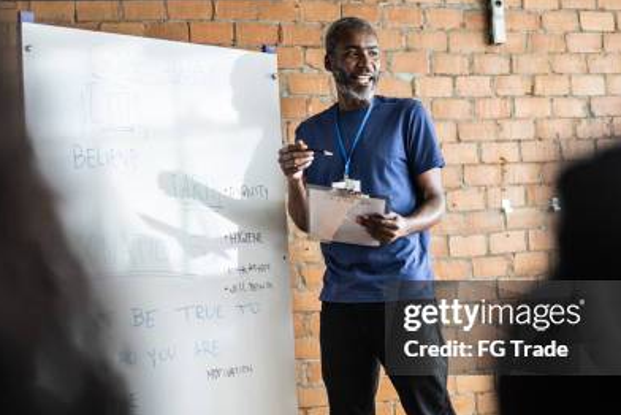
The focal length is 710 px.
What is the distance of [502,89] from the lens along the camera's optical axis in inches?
124

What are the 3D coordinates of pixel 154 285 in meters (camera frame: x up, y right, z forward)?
(-0.26, -0.51, 2.31)

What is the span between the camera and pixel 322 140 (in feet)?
7.86

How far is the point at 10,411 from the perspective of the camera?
216 mm

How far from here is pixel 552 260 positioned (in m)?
0.63

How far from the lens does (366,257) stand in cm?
223

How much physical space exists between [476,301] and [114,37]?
1.58 m

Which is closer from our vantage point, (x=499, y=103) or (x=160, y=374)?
(x=160, y=374)

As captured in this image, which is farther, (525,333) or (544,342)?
(525,333)

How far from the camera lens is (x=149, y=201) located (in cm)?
234

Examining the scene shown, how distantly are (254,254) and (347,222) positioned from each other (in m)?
0.45

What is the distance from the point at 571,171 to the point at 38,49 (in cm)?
205

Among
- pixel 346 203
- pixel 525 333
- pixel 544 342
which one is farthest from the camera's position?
pixel 346 203

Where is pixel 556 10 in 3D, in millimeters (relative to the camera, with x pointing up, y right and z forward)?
(893, 1116, 3255)

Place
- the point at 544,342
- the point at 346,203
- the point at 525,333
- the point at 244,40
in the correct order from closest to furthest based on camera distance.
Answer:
the point at 544,342 < the point at 525,333 < the point at 346,203 < the point at 244,40

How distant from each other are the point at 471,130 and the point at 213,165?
4.03 feet

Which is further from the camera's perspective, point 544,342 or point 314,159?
point 314,159

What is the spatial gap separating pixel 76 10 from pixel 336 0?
1.04m

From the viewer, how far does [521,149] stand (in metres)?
3.15

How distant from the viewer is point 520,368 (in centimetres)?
73

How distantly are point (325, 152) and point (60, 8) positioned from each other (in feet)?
4.00

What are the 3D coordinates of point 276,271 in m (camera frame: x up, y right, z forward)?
(-0.23, -0.12, 2.51)

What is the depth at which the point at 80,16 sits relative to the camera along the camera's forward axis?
8.96 ft
